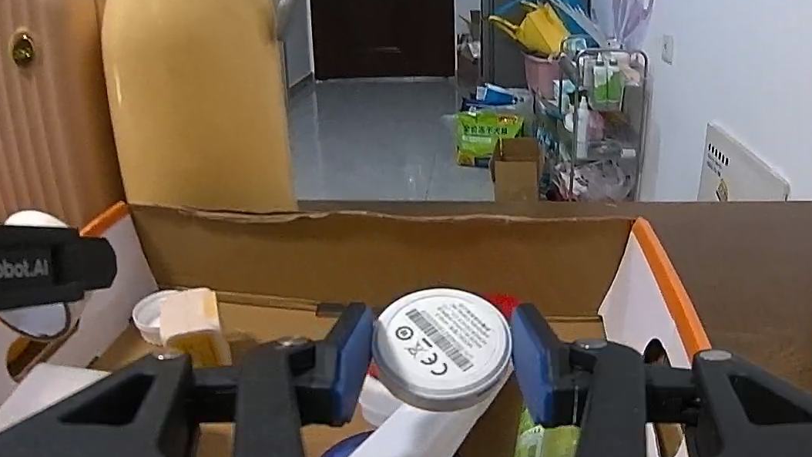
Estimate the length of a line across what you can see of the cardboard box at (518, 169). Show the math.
Real span ≈ 18.4 cm
Opposite edges: (490, 169), (541, 169)
Span in pixels = 541 − 490 = 51 px
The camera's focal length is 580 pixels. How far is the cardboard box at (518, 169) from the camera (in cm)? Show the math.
Distance from the camera = focal length × real span / span in pixels = 580 × 18.4 / 51 = 209.3 cm
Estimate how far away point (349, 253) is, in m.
0.332
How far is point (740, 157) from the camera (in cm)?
113.9
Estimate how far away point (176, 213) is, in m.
0.335
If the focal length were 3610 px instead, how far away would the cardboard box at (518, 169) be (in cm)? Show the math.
Distance from the camera = focal length × real span / span in pixels = 3610 × 18.4 / 51 = 1302.4 cm
